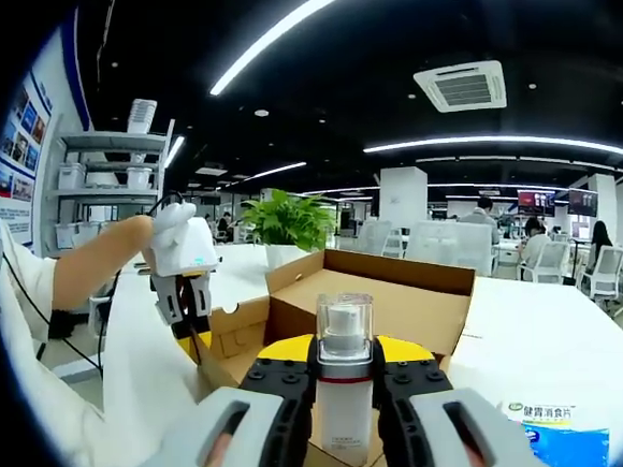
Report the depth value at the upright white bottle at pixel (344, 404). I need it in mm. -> Roughly 85 millimetres from the viewpoint.
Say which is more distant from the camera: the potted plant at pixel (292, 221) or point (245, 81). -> The farther one is point (245, 81).
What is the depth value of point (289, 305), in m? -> The depth is 0.335 metres.
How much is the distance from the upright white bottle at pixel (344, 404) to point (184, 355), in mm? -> Best guess: 334 millimetres.
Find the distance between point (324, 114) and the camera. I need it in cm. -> The depth is 312.1 centimetres.
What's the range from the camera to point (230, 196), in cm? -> Approximately 545.7 centimetres.
